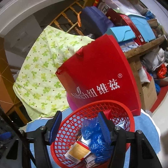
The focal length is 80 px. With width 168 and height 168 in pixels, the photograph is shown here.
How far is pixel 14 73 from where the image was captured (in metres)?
2.906

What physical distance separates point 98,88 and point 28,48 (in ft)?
12.820

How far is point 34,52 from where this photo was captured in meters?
1.114

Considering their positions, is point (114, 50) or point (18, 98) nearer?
point (114, 50)

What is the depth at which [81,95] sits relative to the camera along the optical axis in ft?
1.142

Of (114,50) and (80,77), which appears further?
(80,77)

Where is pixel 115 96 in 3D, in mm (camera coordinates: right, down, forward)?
(118, 45, 272)

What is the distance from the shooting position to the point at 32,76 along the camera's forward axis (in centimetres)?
110.5

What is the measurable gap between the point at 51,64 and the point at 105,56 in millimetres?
1091

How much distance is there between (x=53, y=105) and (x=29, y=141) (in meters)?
1.039

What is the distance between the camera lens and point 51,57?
113.9 centimetres

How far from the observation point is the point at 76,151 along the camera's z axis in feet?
0.478

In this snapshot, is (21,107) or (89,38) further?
(21,107)

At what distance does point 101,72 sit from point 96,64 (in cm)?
3.1

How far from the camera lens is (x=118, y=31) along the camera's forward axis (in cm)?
41.9

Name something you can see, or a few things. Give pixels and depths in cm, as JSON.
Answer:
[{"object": "basket", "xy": [91, 108], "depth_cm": 29.7}, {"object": "blue bag", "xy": [93, 134], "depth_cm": 13.8}]

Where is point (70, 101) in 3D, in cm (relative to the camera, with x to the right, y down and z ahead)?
(-10.4, 13.1, 58.4)

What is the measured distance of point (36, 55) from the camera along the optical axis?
1117 mm
